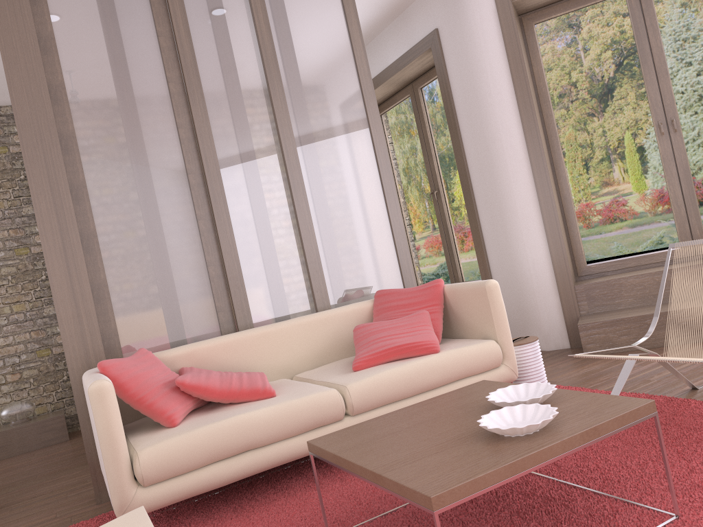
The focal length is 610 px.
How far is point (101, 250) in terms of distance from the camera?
362cm

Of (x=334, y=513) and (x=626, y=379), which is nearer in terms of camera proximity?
(x=334, y=513)

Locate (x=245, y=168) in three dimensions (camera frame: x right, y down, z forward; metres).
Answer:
(-0.70, -0.63, 4.01)

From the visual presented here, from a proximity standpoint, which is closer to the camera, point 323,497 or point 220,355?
point 323,497

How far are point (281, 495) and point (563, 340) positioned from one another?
286cm

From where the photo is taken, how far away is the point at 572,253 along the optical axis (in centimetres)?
510

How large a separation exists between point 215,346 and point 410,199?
384 centimetres

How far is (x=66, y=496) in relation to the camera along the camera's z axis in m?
3.68

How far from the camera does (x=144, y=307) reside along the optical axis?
369cm

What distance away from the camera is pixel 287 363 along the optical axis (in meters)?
3.68

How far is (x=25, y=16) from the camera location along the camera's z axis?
346 centimetres

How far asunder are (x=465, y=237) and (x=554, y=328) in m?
1.54

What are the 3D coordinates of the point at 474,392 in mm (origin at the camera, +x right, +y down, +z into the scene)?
(498, 523, 2475)

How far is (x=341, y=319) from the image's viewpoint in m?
3.87

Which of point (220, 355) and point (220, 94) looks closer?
point (220, 355)

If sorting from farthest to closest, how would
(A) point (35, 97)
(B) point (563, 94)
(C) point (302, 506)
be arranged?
1. (B) point (563, 94)
2. (A) point (35, 97)
3. (C) point (302, 506)

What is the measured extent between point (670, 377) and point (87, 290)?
10.9 feet

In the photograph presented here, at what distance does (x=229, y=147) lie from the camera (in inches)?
157

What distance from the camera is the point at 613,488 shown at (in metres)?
2.18

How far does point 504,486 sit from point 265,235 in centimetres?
227

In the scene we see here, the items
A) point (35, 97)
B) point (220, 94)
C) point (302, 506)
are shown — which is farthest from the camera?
point (220, 94)

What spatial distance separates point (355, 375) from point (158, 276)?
1.43 m

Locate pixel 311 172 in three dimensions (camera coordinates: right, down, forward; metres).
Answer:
(-0.27, -0.62, 4.16)
